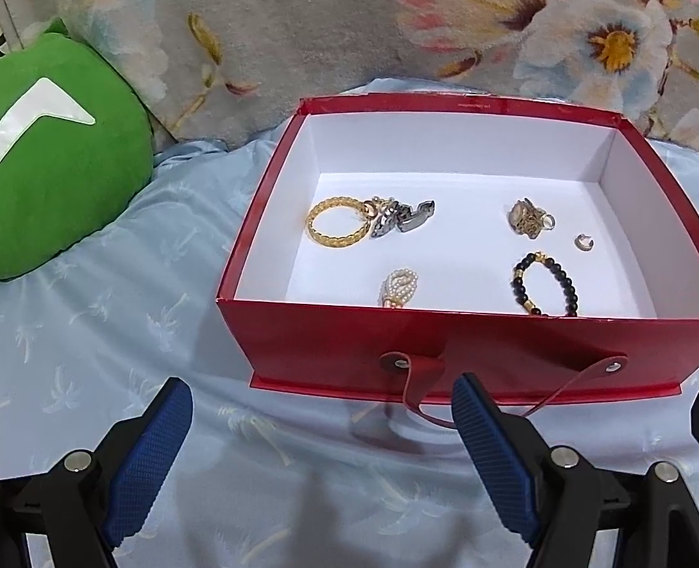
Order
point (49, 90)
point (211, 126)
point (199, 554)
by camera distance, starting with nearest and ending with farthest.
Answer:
point (199, 554) < point (49, 90) < point (211, 126)

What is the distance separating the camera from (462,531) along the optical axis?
0.582 ft

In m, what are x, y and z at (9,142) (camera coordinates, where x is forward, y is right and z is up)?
(0.297, -0.376, 0.156)

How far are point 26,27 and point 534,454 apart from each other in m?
0.662

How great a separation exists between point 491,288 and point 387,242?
0.096m

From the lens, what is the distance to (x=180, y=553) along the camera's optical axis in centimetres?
17.0

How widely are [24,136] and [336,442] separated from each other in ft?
1.466

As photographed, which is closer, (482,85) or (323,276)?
(323,276)

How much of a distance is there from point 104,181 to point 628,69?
64.4 cm

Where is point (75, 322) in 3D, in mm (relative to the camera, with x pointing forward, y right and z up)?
(292, -244, -37)

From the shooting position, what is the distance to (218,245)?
1.154 ft

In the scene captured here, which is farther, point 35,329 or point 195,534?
point 35,329

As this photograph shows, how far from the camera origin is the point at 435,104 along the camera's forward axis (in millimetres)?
330

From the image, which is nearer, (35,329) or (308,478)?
(308,478)

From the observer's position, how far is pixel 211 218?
36.7 cm

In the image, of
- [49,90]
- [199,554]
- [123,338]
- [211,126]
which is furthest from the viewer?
[211,126]

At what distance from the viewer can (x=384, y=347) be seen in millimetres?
200

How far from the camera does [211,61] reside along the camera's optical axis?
0.387 m

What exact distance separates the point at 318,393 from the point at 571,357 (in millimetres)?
156

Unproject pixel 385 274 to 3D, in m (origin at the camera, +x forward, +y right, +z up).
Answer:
(0.310, 0.029, 0.008)

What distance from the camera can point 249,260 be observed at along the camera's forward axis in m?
0.232

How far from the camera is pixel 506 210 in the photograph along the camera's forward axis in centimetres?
34.6

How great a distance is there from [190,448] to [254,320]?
0.100m
